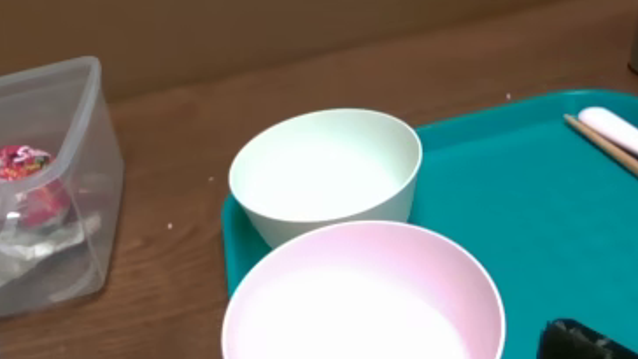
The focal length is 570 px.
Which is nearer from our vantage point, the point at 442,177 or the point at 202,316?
the point at 202,316

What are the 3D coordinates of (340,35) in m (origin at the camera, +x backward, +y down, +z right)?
(-0.609, -0.155, 0.023)

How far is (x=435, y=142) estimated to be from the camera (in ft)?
1.398

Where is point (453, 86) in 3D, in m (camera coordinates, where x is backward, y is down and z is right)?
(-0.509, -0.082, 0.117)

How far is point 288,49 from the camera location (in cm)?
61.0

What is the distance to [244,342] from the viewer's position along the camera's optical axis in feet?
0.861

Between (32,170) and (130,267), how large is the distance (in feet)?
0.430

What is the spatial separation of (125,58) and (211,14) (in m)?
0.105

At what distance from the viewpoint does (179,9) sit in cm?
56.8

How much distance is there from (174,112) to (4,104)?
0.533 feet

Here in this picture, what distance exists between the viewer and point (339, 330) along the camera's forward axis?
290 millimetres

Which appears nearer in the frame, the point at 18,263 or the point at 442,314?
the point at 442,314

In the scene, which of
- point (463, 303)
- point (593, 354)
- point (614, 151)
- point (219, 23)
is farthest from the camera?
point (219, 23)

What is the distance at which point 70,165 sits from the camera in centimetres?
30.8

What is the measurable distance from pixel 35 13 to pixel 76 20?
0.041 m

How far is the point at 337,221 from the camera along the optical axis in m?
0.301

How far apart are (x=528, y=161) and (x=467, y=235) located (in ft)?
0.281

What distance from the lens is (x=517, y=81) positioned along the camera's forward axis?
49.9cm

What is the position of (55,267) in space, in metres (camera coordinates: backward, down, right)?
(-0.338, 0.053, -0.161)

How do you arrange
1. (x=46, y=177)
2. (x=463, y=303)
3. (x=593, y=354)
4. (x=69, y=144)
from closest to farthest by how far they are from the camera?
(x=593, y=354) < (x=463, y=303) < (x=46, y=177) < (x=69, y=144)

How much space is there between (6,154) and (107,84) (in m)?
0.180

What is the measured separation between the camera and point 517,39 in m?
0.563

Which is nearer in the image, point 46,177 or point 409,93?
point 46,177
